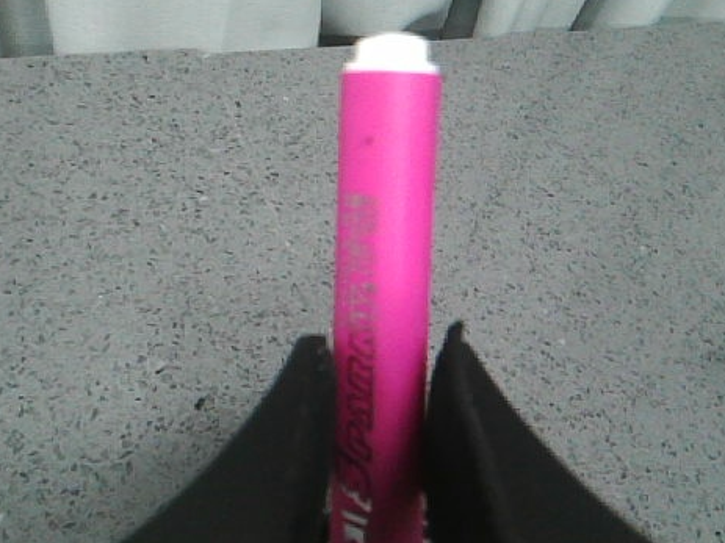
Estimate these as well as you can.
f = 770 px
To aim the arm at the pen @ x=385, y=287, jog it 0.000 m right and 0.023 m up.
